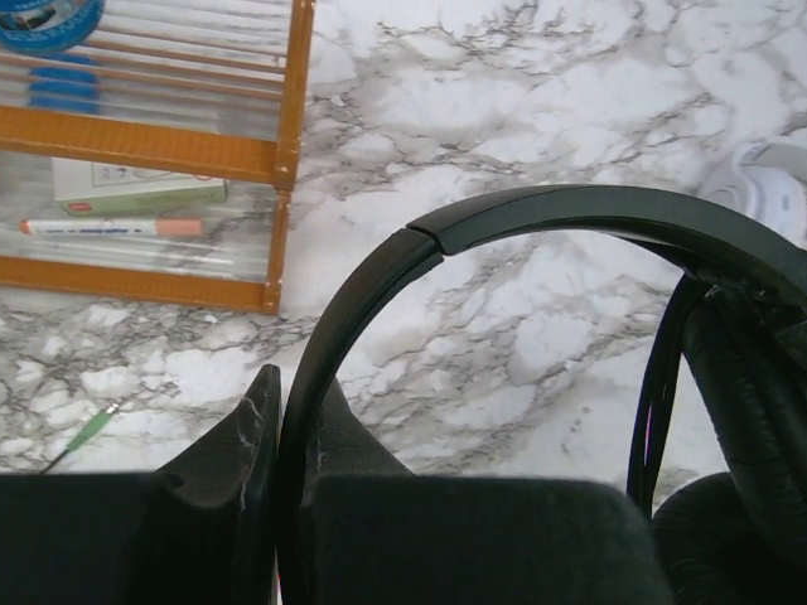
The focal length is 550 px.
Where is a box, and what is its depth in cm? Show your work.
Position in the image: (100, 189)
Endpoints: (54, 185), (217, 204)
Size in the image = sqrt((217 - 54)^2 + (204 - 185)^2) = 164 px
Actual size: about 10.6 cm
Distance = focal length * actual size / size in the image = 550 * 10.6 / 164 = 35.5 cm
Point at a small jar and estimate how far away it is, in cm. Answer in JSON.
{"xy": [33, 25], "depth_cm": 24.3}
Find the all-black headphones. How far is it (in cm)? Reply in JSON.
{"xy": [757, 322], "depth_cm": 11.8}
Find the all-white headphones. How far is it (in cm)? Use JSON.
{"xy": [750, 183], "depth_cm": 40.4}
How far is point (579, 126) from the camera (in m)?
0.469
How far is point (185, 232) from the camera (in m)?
0.388
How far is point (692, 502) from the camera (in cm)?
15.5
